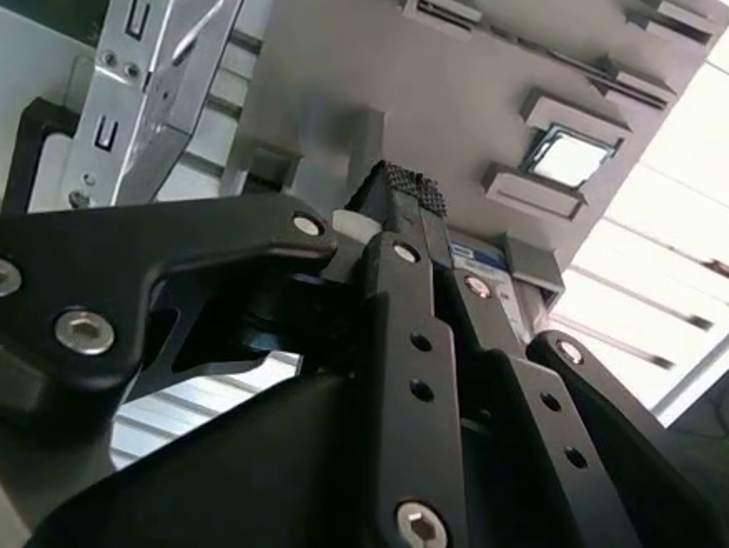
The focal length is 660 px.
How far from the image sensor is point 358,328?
106mm

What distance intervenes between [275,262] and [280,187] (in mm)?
254

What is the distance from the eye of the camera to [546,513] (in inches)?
3.17

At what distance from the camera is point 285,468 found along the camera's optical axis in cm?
7.6

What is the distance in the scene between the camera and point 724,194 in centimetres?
39.1

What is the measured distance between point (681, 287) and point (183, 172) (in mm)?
324

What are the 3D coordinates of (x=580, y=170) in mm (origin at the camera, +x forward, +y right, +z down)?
(368, 121, -58)

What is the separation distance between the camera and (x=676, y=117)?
36.3cm

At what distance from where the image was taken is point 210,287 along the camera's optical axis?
0.10 metres

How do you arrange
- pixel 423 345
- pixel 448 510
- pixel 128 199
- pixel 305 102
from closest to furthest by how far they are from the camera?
pixel 448 510 < pixel 423 345 < pixel 128 199 < pixel 305 102

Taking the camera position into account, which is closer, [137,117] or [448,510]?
[448,510]

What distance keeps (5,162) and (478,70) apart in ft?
0.76

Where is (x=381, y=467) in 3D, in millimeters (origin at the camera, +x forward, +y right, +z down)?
(72, 2, 21)

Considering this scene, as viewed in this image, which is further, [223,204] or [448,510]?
[223,204]

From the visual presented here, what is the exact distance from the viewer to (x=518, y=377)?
0.10 m

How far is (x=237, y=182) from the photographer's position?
34.9 cm

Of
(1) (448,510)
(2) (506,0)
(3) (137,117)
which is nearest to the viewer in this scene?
(1) (448,510)

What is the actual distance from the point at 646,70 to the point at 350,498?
0.34m

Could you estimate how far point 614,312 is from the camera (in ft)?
1.45

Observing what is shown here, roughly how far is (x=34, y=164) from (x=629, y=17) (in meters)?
0.28

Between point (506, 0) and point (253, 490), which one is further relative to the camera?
point (506, 0)

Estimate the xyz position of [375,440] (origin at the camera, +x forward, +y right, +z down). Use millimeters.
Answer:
(75, 1, 19)

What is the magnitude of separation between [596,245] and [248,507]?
37.9 centimetres
